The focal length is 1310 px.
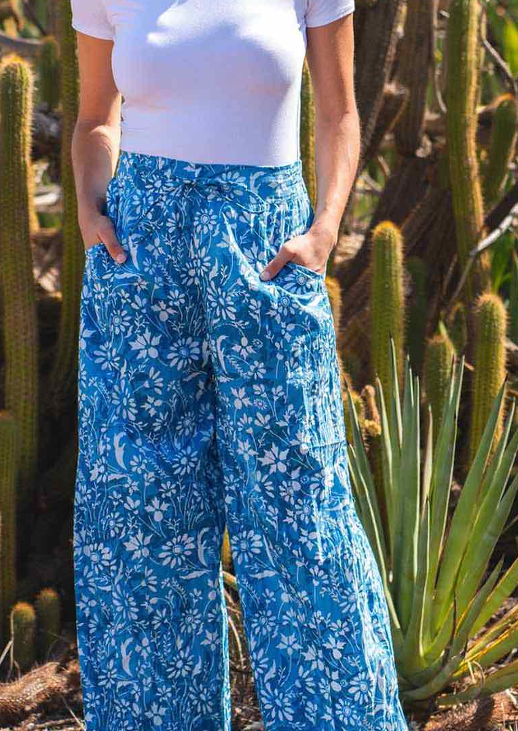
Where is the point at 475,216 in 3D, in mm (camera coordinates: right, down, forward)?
(669, -459, 4022)

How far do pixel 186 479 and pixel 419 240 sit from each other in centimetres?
191

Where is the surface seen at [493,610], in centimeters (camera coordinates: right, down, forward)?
(55, 57, 309)

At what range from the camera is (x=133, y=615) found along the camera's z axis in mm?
2625

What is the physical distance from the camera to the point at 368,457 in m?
3.49

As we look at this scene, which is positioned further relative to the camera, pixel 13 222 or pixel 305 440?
pixel 13 222

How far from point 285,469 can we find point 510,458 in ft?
2.59

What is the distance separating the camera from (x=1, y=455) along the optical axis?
3517 mm

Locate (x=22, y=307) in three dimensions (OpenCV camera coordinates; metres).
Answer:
(-0.67, -0.17, 3.71)

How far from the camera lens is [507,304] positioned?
4392mm

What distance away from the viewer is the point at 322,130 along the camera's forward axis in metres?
2.60

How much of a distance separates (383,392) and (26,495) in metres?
1.11

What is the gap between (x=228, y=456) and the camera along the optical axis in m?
2.58

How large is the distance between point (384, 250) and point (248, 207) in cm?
100

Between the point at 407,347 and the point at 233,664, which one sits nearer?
the point at 233,664

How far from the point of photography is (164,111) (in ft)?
7.99

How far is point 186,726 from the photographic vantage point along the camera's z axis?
8.82 feet

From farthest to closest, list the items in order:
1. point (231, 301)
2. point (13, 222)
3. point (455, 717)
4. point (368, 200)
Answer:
point (368, 200) → point (13, 222) → point (455, 717) → point (231, 301)

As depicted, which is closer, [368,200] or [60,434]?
[60,434]

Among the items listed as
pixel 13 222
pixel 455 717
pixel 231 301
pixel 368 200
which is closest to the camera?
pixel 231 301

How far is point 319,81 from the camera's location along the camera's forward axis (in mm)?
2584

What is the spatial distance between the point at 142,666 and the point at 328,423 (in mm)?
610

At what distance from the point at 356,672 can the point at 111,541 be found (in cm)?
54
